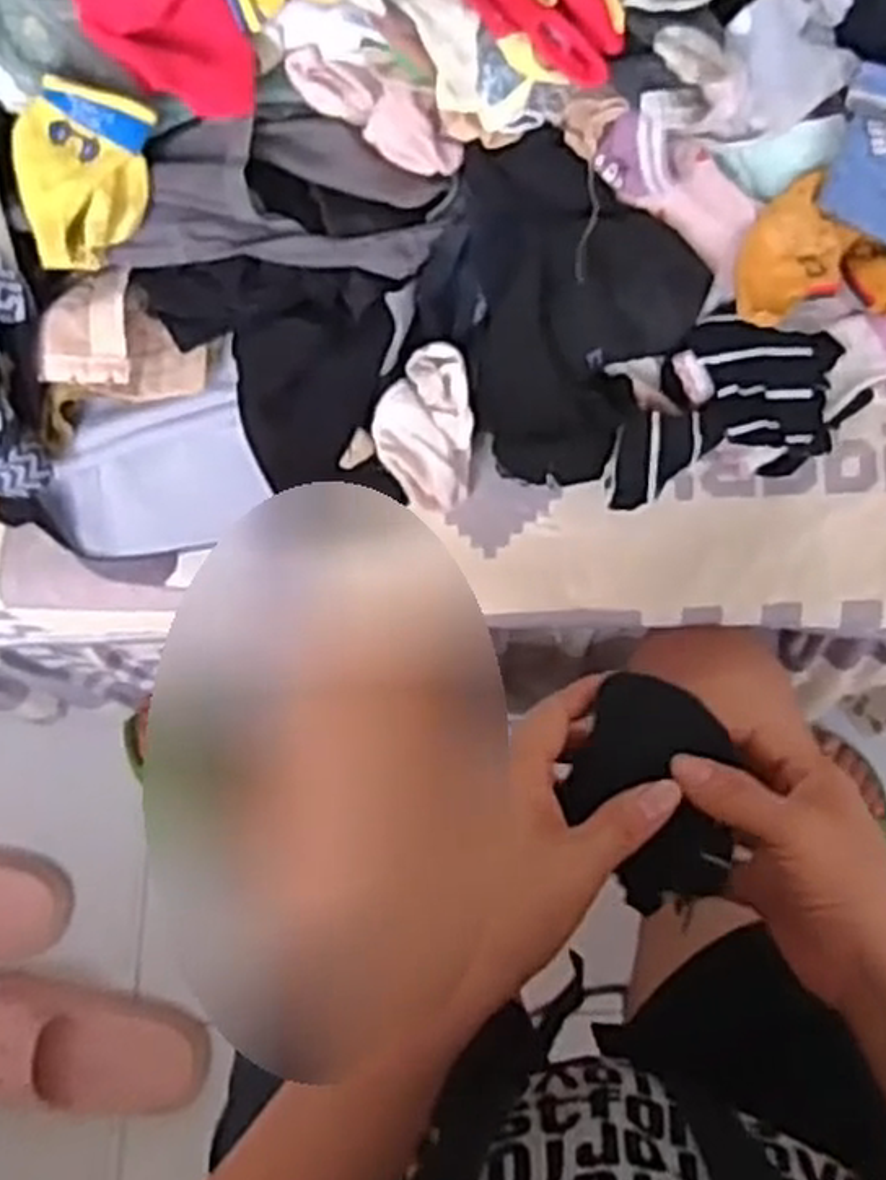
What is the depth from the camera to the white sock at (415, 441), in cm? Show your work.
Edge pixels: (428, 344), (428, 514)
True span across the line of sight: about 9.9 cm
Span in pixels = 514 - 344 = 170 px
Focal length: about 1120 px
Depth = focal length * true span / span in pixels = 1120 * 9.9 / 170 = 65.2 cm
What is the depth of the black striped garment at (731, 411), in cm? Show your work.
Edge pixels: (607, 454), (864, 400)
True span across the line of sight: about 15.1 cm
Span in pixels = sqrt((864 - 607)^2 + (454 - 400)^2) = 263 px
Depth = focal length * true span / span in pixels = 1120 * 15.1 / 263 = 64.3 cm
